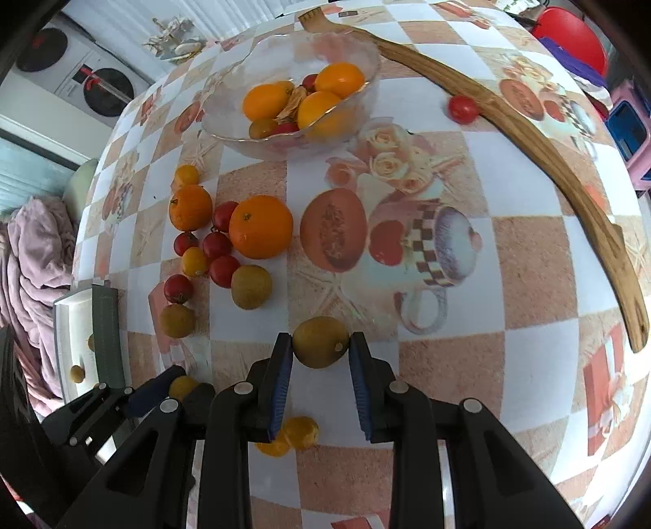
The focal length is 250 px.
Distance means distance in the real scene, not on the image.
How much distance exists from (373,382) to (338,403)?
0.214ft

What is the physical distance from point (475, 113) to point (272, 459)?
0.892ft

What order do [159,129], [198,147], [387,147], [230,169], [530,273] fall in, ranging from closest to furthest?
[530,273], [387,147], [230,169], [198,147], [159,129]

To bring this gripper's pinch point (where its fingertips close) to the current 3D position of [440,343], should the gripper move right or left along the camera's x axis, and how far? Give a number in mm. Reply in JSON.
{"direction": "right", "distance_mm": 64}

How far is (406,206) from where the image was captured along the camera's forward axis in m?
0.136

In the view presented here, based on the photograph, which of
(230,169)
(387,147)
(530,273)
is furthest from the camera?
(230,169)

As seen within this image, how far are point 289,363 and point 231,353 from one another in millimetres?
71

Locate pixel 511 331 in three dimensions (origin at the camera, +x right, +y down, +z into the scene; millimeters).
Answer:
(108, 30, 108)

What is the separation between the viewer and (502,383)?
0.343 feet

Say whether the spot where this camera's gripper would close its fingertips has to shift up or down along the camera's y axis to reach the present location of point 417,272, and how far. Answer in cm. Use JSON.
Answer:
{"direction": "up", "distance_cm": 3.9}

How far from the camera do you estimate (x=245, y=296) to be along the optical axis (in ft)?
0.454

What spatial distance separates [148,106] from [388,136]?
424 mm

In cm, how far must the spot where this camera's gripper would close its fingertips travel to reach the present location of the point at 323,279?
3.9

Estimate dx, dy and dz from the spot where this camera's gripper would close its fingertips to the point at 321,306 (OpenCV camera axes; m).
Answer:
(0.000, -0.020, 0.014)

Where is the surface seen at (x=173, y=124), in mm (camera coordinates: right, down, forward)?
(-183, -194, 233)

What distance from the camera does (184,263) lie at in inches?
6.28

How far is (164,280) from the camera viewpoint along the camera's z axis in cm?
18.9

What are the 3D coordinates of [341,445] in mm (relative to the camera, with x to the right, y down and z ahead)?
(13, 102, 127)

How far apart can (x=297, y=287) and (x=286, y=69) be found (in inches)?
7.56

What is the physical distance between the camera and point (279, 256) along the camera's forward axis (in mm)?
157

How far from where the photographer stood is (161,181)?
21.5 cm

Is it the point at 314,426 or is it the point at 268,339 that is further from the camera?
the point at 268,339

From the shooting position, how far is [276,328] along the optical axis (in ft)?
0.493

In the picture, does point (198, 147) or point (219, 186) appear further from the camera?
point (198, 147)

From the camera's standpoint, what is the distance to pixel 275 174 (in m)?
0.168

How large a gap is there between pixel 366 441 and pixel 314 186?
16.3cm
